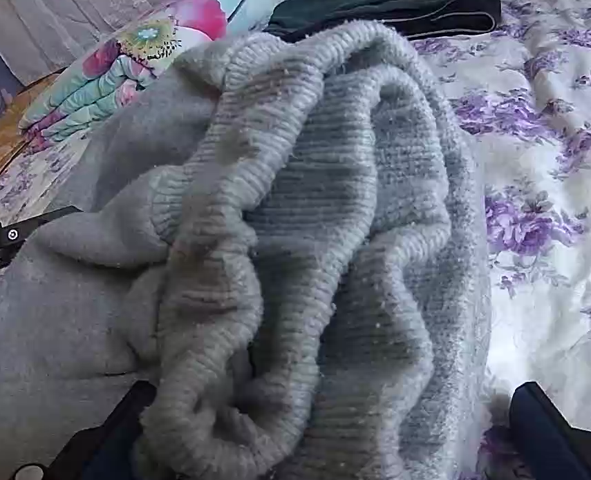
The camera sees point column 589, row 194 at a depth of 146 mm.
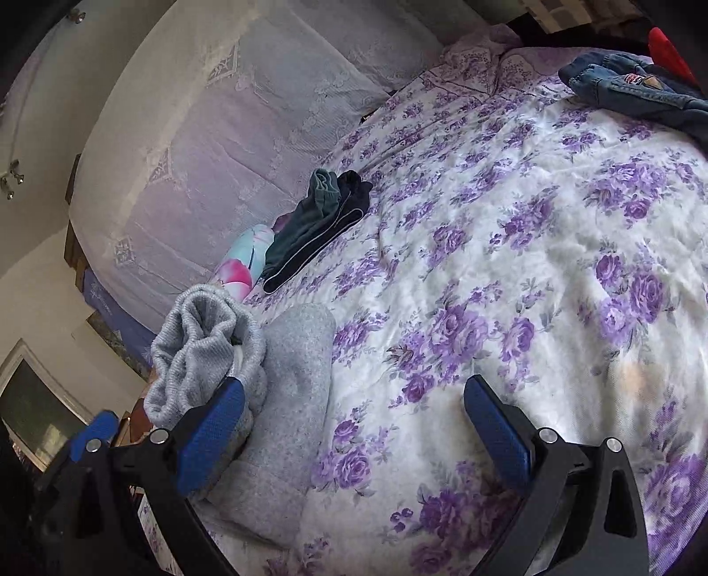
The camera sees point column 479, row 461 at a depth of 86 mm.
